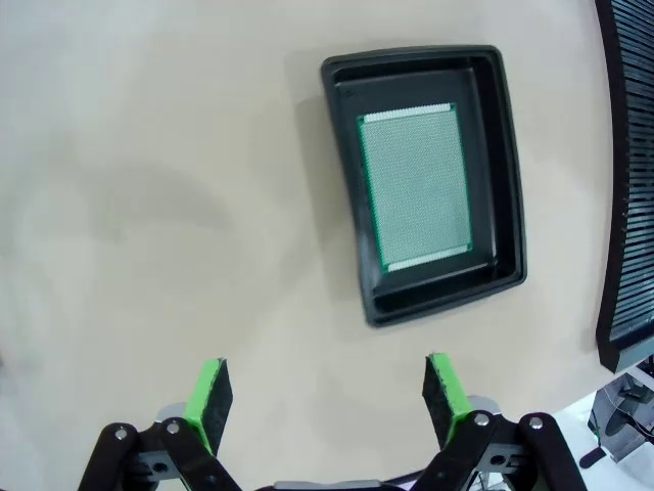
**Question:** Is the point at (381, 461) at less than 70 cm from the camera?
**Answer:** yes

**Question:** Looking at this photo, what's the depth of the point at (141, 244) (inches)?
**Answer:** around 9.9 in

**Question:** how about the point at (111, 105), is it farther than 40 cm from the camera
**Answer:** no

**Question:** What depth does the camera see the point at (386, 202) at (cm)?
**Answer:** around 26.8 cm

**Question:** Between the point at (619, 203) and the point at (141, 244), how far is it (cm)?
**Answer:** around 44.7 cm

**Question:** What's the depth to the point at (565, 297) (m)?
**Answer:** around 0.322 m

